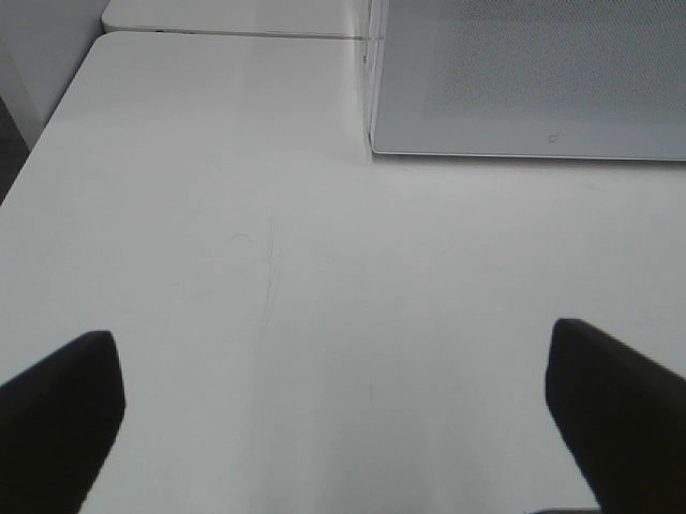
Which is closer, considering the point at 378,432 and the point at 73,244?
the point at 378,432

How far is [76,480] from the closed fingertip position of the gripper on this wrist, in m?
0.056

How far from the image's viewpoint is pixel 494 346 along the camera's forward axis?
40.1 cm

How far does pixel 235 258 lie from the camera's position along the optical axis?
0.451 meters

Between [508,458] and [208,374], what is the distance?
0.693 feet

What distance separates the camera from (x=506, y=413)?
0.366 metres

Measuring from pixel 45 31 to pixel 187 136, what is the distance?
19.0 centimetres

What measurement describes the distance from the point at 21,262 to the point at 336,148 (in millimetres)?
303

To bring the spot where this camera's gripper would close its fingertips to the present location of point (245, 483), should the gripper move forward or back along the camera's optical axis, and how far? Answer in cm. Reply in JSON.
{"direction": "forward", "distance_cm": 21.1}

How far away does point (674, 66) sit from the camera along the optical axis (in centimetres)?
45.6

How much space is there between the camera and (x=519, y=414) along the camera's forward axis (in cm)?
36.6

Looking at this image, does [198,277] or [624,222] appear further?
[624,222]

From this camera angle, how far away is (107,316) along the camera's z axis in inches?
16.14

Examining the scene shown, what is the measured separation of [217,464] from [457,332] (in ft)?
0.639

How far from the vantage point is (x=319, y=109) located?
0.594 metres

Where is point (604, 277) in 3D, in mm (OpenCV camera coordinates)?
(219, 37, 445)

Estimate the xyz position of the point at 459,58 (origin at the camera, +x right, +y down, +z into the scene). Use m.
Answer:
(0.099, -0.147, 0.445)

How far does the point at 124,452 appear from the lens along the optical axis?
0.342 meters

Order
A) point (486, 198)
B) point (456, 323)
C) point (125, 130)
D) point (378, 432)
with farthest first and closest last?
point (125, 130) > point (486, 198) > point (456, 323) > point (378, 432)

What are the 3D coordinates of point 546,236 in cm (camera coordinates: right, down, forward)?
(18.3, 0.2, 47.5)

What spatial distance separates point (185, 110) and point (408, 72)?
0.875 feet

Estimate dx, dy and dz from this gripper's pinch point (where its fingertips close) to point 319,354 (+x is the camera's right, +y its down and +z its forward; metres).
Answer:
(-0.016, 0.058, 0.271)

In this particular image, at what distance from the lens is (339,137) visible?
22.16 inches

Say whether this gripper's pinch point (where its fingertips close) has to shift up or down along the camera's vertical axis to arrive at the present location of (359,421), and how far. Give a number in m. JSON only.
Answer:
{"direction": "down", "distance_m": 0.096}

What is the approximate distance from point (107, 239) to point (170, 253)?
2.34 inches

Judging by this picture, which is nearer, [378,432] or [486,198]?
[378,432]

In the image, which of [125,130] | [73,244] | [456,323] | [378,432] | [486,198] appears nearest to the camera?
[378,432]
